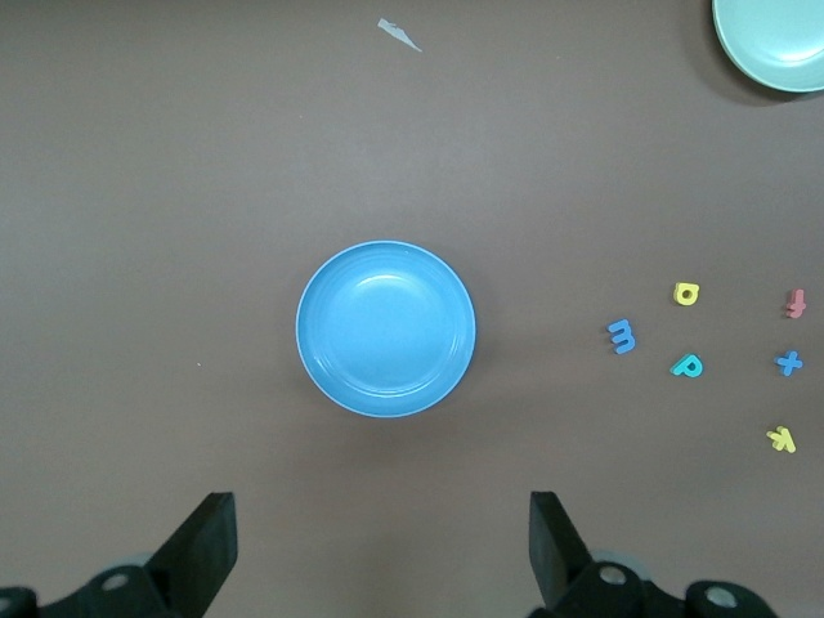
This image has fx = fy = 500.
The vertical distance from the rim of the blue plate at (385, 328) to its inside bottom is 18 mm.
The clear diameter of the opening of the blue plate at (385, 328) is 186 mm.
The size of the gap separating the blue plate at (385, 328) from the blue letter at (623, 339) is 157 mm.
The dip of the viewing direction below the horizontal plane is 83 deg.
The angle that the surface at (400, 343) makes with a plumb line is 89 deg.
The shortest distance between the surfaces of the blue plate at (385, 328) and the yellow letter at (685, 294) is 232 mm.
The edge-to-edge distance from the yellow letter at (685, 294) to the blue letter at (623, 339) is 60 mm.
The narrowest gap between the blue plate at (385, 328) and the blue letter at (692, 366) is 235 mm.
